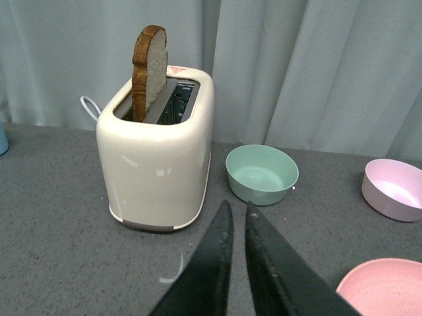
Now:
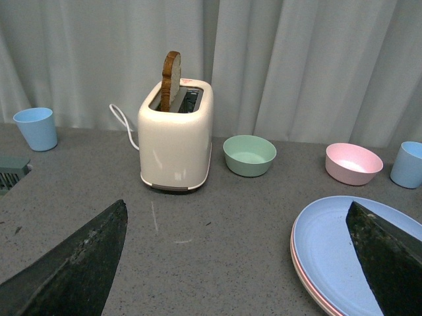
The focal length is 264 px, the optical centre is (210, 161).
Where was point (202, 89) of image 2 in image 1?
[198, 83]
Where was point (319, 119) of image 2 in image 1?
[353, 124]
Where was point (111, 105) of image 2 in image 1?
[83, 98]
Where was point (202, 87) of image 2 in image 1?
[199, 79]
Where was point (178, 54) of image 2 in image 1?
[161, 30]
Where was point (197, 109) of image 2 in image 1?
[188, 117]
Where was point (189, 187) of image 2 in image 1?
[175, 227]
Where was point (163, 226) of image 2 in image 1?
[133, 291]
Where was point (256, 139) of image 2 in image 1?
[271, 150]
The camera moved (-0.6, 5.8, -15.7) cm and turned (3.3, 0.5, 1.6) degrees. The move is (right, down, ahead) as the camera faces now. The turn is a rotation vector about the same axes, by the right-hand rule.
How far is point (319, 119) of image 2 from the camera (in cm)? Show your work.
In image 1: (353, 124)
Lens distortion: small
With the camera's turn undone = (353, 124) rotated by (-3.3, -0.5, -1.6) degrees = (348, 136)
Parallax in x = 348 - 319 = 29 px
Pixels from centre = 348 - 210 = 138 px
Depth = (focal length * move right - pixels from centre * move ahead) / parallax = (264 * (-0.6) - 138 * (-15.7)) / 29 = (-158.4 - (-2166.6)) / 29 = 2008.2 / 29 = 69.2 cm
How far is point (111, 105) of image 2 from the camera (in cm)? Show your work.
In image 1: (83, 98)
Lens distortion: small
With the camera's turn undone = (83, 98) rotated by (-3.3, -0.5, -1.6) degrees = (80, 117)
Parallax in x = 80 - 111 = -31 px
Pixels from centre = 80 - 210 = -130 px
Depth = (focal length * move right - pixels from centre * move ahead) / parallax = (264 * (-0.6) - (-130) * (-15.7)) / (-31) = (-158.4 - 2041) / (-31) = -2199.4 / (-31) = 70.9 cm
